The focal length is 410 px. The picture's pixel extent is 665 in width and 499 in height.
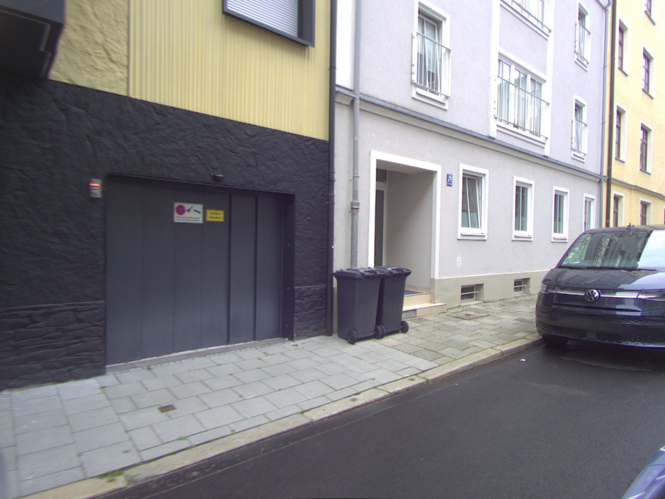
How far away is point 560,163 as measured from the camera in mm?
11991

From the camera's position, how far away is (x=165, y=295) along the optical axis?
535 centimetres

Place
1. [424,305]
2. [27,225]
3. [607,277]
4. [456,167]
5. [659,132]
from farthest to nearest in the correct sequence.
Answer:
[659,132]
[456,167]
[424,305]
[607,277]
[27,225]

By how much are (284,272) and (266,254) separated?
410 millimetres

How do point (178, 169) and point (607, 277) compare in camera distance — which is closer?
point (178, 169)

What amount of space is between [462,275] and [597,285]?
312 cm

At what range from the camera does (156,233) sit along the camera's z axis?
5.31 m

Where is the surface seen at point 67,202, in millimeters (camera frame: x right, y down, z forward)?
(-2767, -475, 4374)

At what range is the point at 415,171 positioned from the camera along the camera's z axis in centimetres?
887

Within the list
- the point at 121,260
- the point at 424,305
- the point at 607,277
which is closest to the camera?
the point at 121,260

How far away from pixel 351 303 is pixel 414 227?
339 cm

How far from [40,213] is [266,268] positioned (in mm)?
2872

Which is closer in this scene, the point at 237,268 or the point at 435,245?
the point at 237,268

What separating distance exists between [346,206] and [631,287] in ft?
13.6

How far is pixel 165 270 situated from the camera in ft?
17.6

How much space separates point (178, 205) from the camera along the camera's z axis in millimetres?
5537

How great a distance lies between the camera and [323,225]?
21.4 ft

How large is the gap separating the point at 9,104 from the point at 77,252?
148 centimetres

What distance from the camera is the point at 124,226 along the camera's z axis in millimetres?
5024

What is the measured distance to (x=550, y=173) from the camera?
1164cm

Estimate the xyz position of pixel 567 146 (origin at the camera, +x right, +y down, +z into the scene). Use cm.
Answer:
(718, -301, 1237)

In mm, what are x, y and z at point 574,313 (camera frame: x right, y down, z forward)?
(3357, 851, 5645)

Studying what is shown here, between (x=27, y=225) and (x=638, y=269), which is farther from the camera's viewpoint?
(x=638, y=269)
